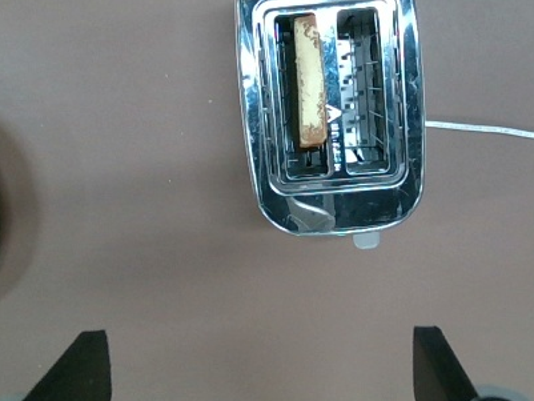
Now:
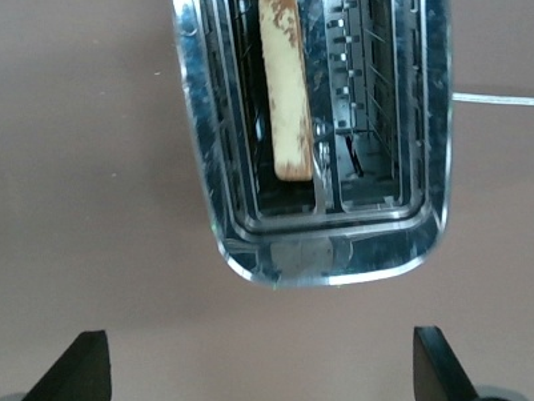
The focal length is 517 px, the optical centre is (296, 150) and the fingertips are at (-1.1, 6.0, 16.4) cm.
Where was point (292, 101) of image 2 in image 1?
[314, 81]
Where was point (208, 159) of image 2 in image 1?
[254, 133]
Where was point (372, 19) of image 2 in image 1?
[371, 55]
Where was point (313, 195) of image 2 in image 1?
[326, 162]
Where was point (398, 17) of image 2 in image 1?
[385, 40]
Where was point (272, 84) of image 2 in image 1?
[301, 70]
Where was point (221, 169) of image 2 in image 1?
[263, 140]
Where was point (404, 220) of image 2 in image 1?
[391, 182]
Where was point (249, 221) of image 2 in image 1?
[281, 181]
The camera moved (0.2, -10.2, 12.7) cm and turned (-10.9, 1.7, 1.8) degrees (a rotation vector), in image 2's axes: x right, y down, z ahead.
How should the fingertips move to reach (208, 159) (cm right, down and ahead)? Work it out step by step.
Same point in image 1: (254, 133)
Lens distortion: small
With the camera's turn undone = (254, 133) rotated by (10.9, -1.7, -1.8) degrees = (235, 34)
Parallax in y = 34 - 159 = -125 px
Pixels from centre = 34 - 150 = -116 px
Depth = (focal length · move down - pixels from centre · move ahead) / parallax = (517 · (-10.2) - (-116) · 12.7) / (-125) = (-5273.4 - (-1473.2)) / (-125) = -3800.2 / (-125) = 30.4 cm
Right of the camera = (x - centre x) · depth / focal length = (208 - 296) · 30.4 / 517 = -5.2 cm
Down from the camera = (y - centre y) · depth / focal length = (159 - 150) · 30.4 / 517 = 0.5 cm
Offset = (right, down, depth) - fingertips = (-5.2, 0.5, 30.4) - (-1.1, 6.0, 16.4) = (-4.1, -5.5, 14.0) cm
Between the fingers? no
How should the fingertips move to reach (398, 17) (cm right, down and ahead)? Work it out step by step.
Same point in image 1: (385, 40)
Lens distortion: small
With the camera's turn undone = (385, 40) rotated by (10.9, -1.7, -1.8) degrees = (369, -70)
Parallax in y = -70 - 17 = -87 px
Pixels from centre = -70 - 150 = -220 px
Depth = (focal length · move down - pixels from centre · move ahead) / parallax = (517 · (-10.2) - (-220) · 12.7) / (-87) = (-5273.4 - (-2794)) / (-87) = -2479.4 / (-87) = 28.5 cm
Right of the camera = (x - centre x) · depth / focal length = (398 - 296) · 28.5 / 517 = 5.6 cm
Down from the camera = (y - centre y) · depth / focal length = (17 - 150) · 28.5 / 517 = -7.3 cm
Offset = (right, down, depth) - fingertips = (5.6, -7.3, 28.5) - (-1.1, 6.0, 16.4) = (6.7, -13.3, 12.1) cm
Between the fingers? no
